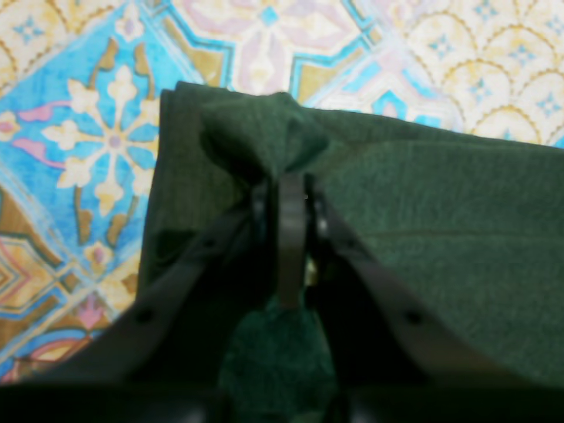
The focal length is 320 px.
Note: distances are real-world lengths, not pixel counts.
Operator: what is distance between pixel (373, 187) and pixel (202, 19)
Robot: 11.0 centimetres
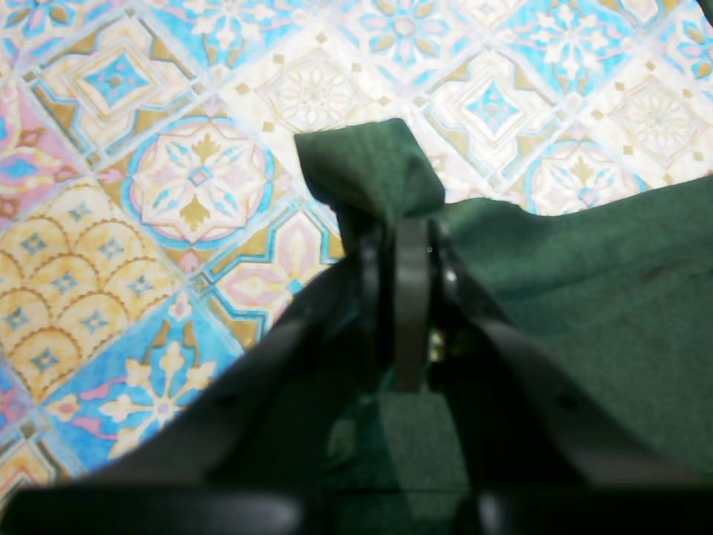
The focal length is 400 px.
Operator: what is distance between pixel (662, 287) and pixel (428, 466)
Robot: 16.4 centimetres
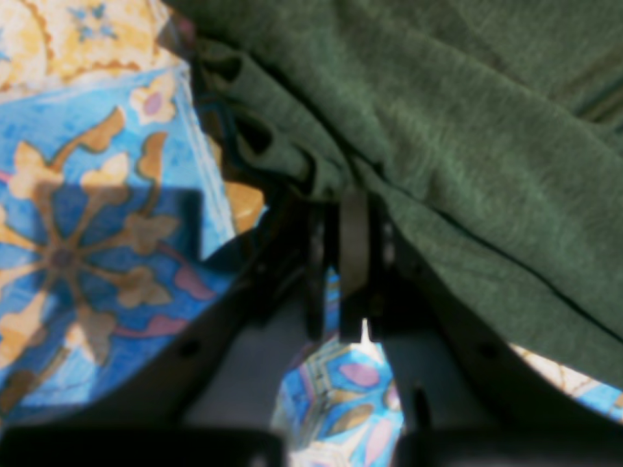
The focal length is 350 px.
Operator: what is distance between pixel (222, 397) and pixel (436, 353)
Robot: 4.0 centimetres
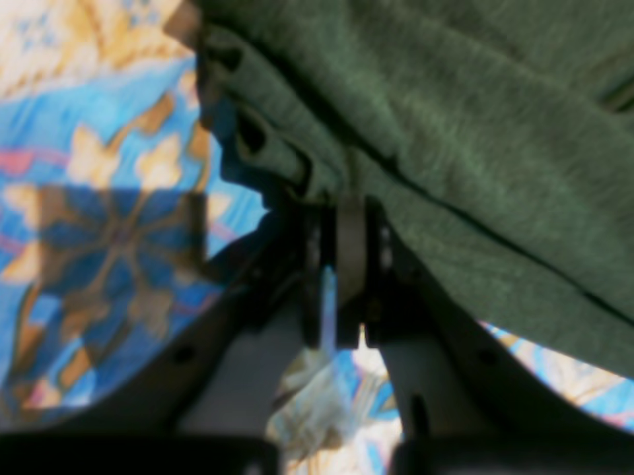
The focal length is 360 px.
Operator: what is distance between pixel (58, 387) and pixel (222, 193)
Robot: 7.5 centimetres
